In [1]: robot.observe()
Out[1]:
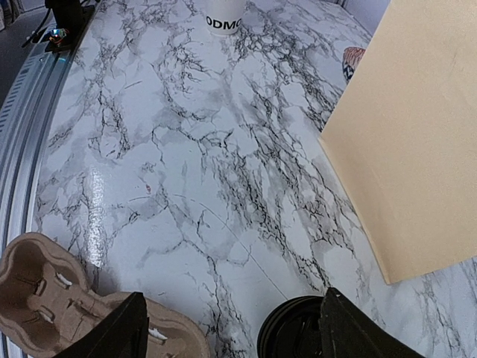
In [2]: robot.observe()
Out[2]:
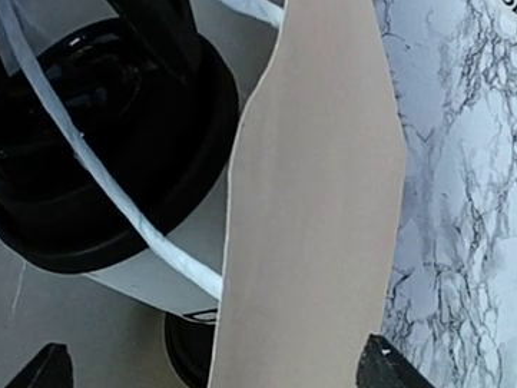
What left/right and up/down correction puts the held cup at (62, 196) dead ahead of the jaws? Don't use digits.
left by four centimetres, then up by two centimetres

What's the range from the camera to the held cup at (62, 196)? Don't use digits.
twelve centimetres

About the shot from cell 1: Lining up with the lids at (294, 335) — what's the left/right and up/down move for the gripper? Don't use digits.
right by five centimetres, then down by twelve centimetres

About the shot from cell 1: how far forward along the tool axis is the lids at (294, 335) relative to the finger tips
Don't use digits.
five centimetres

